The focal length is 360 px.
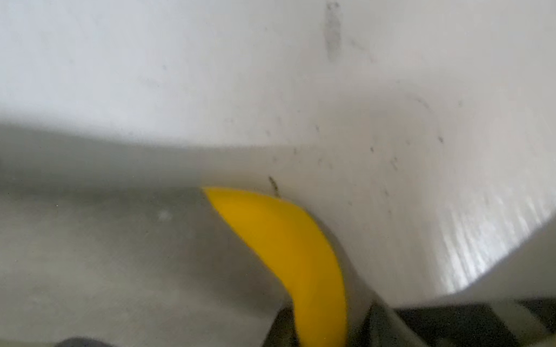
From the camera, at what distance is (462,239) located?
91 mm

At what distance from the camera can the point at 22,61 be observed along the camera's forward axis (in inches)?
3.98

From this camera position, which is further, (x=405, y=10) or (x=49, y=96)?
(x=49, y=96)

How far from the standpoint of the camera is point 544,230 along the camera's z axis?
3.42 inches

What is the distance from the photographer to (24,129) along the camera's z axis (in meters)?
0.10

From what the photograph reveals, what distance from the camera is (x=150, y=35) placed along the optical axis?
0.09m

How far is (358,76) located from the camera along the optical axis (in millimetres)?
87

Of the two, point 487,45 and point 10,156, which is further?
point 10,156

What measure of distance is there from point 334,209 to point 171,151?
0.04 metres

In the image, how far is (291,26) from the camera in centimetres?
8.7

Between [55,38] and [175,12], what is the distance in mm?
32

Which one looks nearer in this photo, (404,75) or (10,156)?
(404,75)

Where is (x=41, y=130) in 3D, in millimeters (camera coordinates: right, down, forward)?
(-61, -11, 104)

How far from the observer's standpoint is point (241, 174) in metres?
0.10

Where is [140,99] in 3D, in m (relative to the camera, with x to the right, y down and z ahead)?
(-0.035, -0.019, 0.098)

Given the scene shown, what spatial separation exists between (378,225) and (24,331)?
0.09 metres

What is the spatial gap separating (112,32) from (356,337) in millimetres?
98

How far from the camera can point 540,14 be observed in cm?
7.6

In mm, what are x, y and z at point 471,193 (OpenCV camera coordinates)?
(50, 5, 88)

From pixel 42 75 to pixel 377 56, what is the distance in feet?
0.28

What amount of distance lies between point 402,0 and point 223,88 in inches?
1.94
